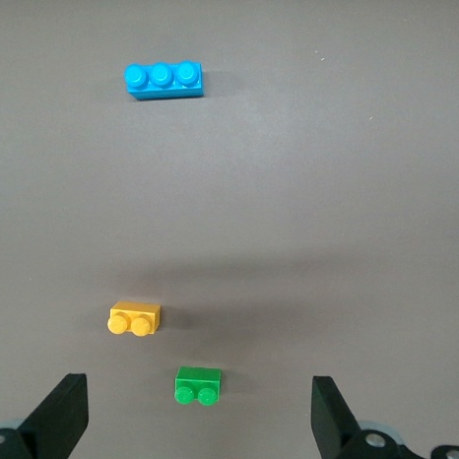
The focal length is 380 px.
would 500 millimeters of forward travel leave the gripper short of the blue three-stud brick located at (x=158, y=81)
Write 1 for yes and 0 for no.
0
would 200 millimeters of forward travel leave the gripper short of the small green brick located at (x=195, y=383)
Write 1 for yes and 0 for no.
1
would 100 millimeters of forward travel leave the gripper short of the yellow block
Write 1 for yes and 0 for no.
1
So is the blue three-stud brick located at (x=158, y=81) left of the fingers, or right of them?
The blue three-stud brick located at (x=158, y=81)? left.
Homework: in the wrist camera image, how far above or below the gripper axis is the blue three-stud brick located at (x=158, y=81)? In mm, please.
I'd say 228 millimeters up.
Left of the end effector or right of it, where's the yellow block?
Left, as far as I can tell.
The small green brick located at (x=195, y=383) on the left side of the tool? Write 1 for yes and 0 for no.
1
